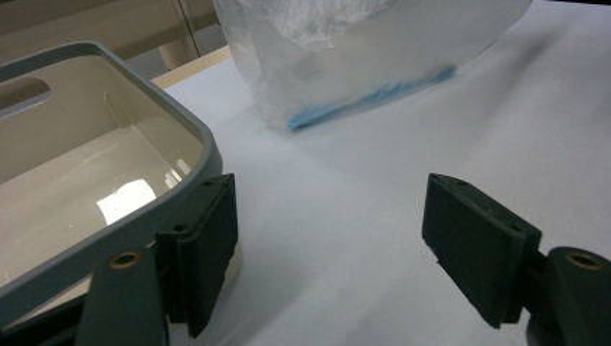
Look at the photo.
Point (218, 193) appears at a camera distance of 0.087 m.
Taking depth into account, point (94, 196) and point (379, 332) are 0.240 m apart.
Point (451, 245) and point (306, 16) are 0.187 m apart.
For point (91, 165) versus point (379, 332), the deeper object is point (91, 165).
Point (94, 196) sits 0.255 m from the camera.
